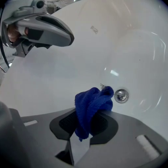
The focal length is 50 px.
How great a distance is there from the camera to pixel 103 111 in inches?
3.12

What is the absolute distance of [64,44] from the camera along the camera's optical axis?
0.253ft

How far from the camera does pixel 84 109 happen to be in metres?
0.083

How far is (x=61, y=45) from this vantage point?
0.077 metres

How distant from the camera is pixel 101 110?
8.1cm

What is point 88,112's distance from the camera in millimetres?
80

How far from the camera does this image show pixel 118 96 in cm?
22.1

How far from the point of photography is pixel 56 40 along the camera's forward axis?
0.067 meters

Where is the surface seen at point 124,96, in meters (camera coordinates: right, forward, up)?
(0.197, 0.194, -0.064)

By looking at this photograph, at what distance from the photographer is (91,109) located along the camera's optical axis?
0.259ft
